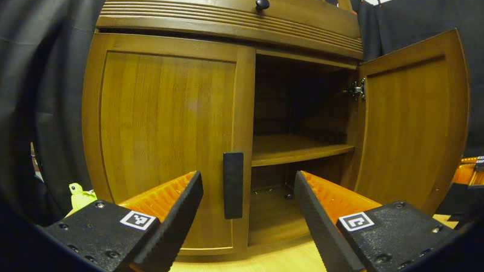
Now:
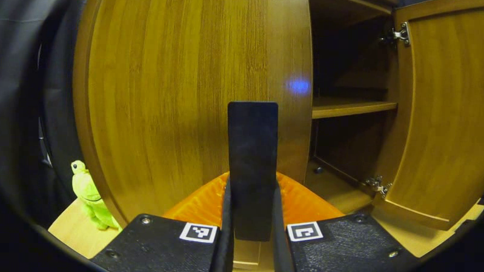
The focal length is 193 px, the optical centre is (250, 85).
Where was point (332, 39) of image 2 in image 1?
[302, 83]
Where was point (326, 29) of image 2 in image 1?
[297, 75]
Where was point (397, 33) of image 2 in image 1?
[358, 87]
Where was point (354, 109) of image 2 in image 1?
[310, 156]
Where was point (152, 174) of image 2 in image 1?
hidden
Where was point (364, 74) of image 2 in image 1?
[327, 118]
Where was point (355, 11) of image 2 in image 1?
[321, 67]
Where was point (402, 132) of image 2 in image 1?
[357, 170]
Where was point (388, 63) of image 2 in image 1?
[348, 112]
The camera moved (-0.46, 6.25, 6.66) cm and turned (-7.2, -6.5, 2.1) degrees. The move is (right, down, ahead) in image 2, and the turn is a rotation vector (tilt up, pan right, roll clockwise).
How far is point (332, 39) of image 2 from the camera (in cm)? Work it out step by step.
In image 1: (302, 83)
Lens distortion: too large to triangulate
Depth ≈ 50.5 cm
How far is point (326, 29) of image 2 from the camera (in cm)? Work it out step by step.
In image 1: (297, 75)
Lens distortion: too large to triangulate
Depth ≈ 48.6 cm
